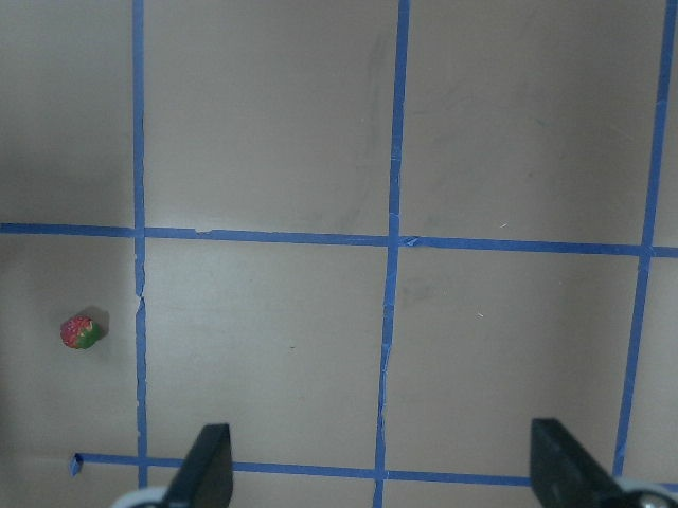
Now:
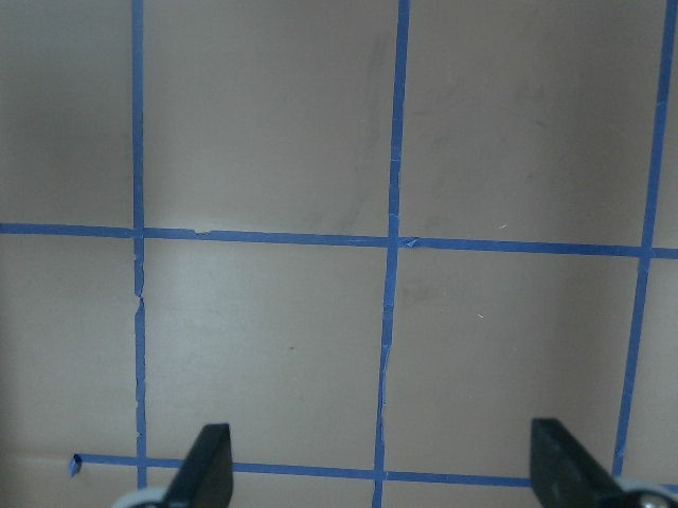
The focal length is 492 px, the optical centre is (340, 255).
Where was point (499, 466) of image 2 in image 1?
[500, 465]
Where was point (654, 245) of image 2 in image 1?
[654, 243]
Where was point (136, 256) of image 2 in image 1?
[136, 256]
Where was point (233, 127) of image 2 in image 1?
[234, 127]
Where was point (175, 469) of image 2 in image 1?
[175, 468]
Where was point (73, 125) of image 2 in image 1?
[74, 125]
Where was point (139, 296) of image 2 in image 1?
[140, 296]
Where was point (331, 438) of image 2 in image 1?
[331, 438]
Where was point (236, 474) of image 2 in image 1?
[236, 474]
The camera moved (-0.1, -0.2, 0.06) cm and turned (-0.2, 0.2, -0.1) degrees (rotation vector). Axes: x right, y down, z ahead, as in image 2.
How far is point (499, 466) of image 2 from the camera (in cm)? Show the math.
In image 1: (500, 465)
Lens distortion: small
With the camera's turn undone = (500, 465) rotated by (0.2, -0.2, 0.1) degrees = (498, 463)
Shift in y = 463 - 466 = -3 px, too small to triangulate
Depth: about 48.8 cm
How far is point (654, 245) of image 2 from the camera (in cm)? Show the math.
In image 1: (654, 243)
Lens distortion: small
With the camera's turn undone = (654, 243) rotated by (0.2, -0.2, 0.1) degrees = (652, 242)
Shift in y = 242 - 245 = -3 px, too small to triangulate
Depth: about 45.8 cm
